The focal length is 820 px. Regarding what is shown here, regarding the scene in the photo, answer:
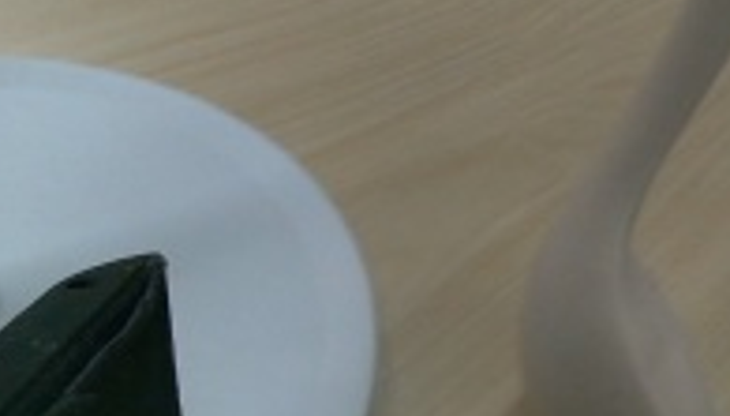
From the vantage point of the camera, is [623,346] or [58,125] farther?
[58,125]

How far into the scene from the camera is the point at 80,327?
0.260 feet

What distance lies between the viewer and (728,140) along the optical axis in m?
0.33

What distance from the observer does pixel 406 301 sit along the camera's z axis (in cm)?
23.6

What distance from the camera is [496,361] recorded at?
0.22m

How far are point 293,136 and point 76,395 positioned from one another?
0.21m

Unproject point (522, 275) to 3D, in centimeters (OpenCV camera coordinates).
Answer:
(4.9, 2.1, 25.1)

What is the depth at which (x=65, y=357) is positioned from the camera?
0.07m

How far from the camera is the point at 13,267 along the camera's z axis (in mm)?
211

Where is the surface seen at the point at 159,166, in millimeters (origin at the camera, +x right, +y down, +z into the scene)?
(-61, -12, 247)

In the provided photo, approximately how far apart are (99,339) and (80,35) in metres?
0.25

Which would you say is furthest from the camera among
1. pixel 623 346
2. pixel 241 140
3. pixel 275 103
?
pixel 275 103

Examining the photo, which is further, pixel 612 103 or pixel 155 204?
pixel 612 103

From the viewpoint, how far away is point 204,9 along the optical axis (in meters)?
0.34

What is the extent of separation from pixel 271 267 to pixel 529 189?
0.345 ft

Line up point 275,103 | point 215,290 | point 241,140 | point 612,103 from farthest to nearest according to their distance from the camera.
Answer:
1. point 612,103
2. point 275,103
3. point 241,140
4. point 215,290

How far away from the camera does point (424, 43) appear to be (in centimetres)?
34.3

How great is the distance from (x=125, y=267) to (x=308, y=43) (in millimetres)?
247

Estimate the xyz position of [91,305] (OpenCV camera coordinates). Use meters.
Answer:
(-0.027, 0.010, 0.084)

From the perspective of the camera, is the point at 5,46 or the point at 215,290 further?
the point at 5,46

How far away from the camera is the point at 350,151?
28.3cm

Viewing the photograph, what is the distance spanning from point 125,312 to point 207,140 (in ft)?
0.58

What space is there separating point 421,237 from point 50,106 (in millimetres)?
122
